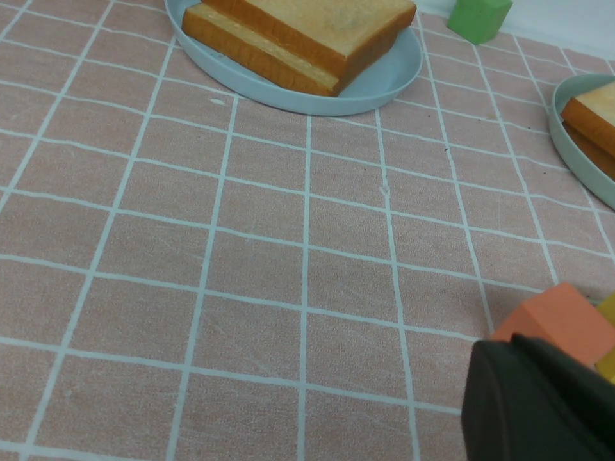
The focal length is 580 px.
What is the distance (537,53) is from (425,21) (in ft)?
0.354

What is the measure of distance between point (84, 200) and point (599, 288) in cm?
26.7

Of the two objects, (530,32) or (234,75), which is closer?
(234,75)

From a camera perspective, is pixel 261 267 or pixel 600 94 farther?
pixel 600 94

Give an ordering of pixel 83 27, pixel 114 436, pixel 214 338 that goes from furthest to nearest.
1. pixel 83 27
2. pixel 214 338
3. pixel 114 436

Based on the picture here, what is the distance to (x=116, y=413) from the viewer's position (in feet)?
0.628

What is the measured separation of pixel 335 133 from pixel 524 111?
17.7cm

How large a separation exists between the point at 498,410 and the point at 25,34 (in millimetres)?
339

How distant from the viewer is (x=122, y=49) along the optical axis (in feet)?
1.168

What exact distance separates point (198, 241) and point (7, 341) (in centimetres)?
8.7

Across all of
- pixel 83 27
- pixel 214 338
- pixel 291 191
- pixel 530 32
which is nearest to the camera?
pixel 214 338

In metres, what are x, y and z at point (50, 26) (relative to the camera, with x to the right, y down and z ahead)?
(-0.157, -0.125, 0.351)

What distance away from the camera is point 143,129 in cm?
30.1

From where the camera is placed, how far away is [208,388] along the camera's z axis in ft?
0.681

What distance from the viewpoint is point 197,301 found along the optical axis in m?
0.233

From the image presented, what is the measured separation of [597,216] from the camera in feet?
1.217

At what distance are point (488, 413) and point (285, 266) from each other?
16.6cm

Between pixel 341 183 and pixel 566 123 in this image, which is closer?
pixel 341 183

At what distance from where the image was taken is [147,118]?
0.308m

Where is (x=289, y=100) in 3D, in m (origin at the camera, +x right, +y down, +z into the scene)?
(-0.011, -0.079, 0.350)

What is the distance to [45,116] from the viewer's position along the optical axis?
11.25 inches

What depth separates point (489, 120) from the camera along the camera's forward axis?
422 millimetres

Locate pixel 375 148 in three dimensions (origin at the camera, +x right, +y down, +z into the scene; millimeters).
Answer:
(41, -50, 353)
